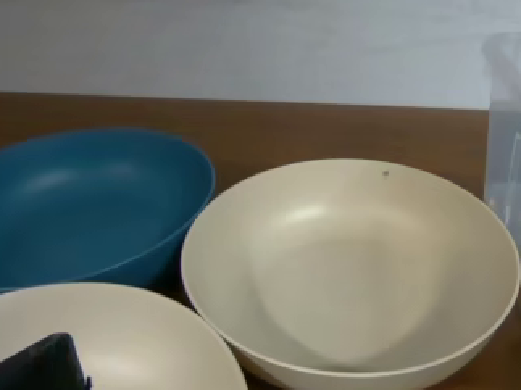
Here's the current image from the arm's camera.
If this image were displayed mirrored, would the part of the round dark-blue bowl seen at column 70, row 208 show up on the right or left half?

right

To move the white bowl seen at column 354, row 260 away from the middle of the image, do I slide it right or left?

right

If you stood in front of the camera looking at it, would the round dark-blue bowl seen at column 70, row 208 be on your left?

no

